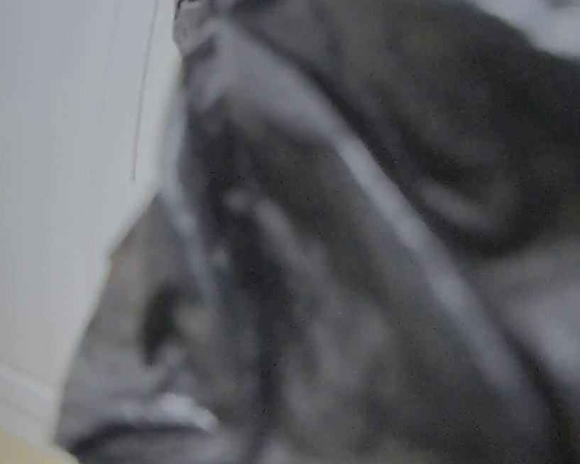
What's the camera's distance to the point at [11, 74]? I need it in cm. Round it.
The camera is separated from the point at [11, 74] by 39 cm.
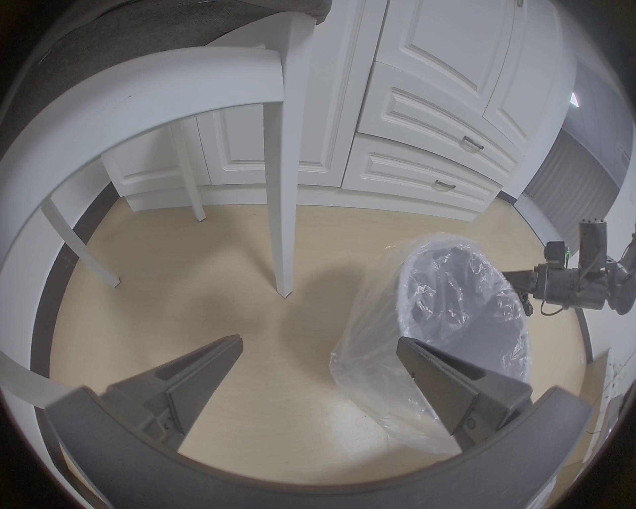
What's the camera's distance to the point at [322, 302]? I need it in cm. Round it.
The camera is separated from the point at [322, 302] by 38 cm.
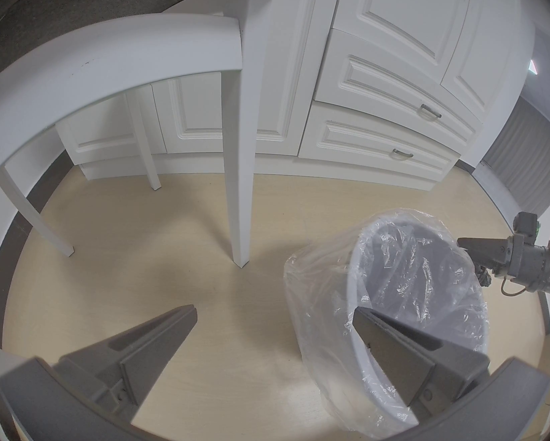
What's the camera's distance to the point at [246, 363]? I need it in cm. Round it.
The camera is separated from the point at [246, 363] by 25 cm.
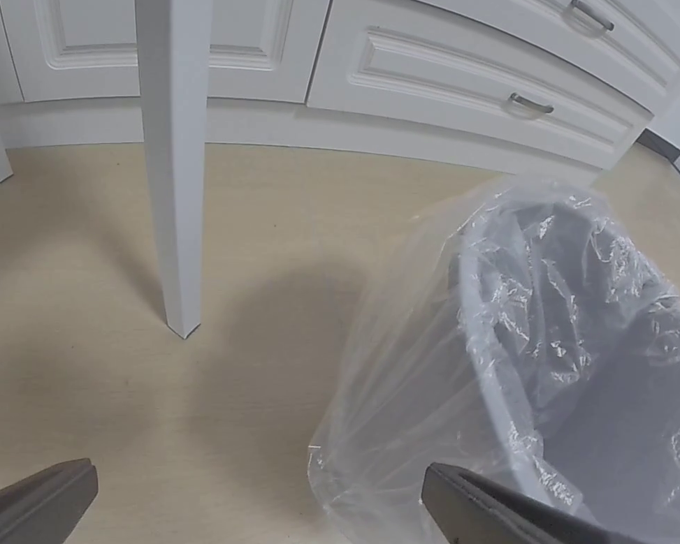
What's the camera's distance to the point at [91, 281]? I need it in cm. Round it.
The camera is separated from the point at [91, 281] by 33 cm.
